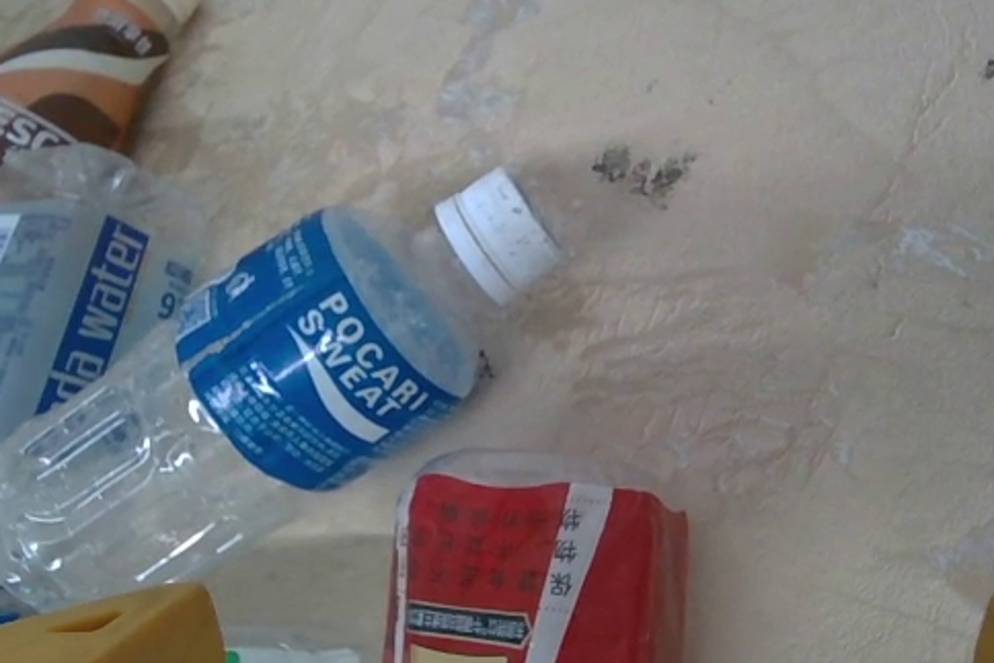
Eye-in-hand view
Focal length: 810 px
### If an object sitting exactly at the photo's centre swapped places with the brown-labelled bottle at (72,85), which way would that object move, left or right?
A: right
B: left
B

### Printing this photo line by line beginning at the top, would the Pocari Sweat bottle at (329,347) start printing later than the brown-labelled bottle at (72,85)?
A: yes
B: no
A

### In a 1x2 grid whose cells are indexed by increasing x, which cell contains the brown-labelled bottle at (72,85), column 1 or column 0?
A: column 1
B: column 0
B

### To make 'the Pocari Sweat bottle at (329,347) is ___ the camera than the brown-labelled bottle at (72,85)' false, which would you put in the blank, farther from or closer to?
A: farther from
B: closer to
A

